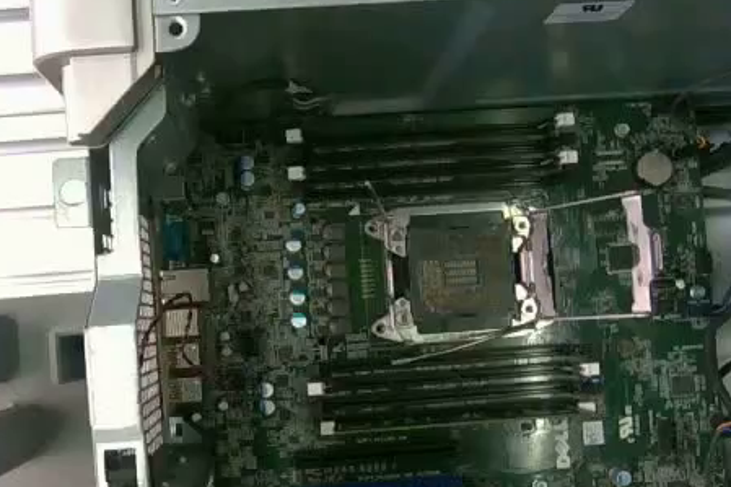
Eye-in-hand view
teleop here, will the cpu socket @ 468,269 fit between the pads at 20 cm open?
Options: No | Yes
Yes
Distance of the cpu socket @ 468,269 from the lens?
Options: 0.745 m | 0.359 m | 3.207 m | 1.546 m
0.359 m
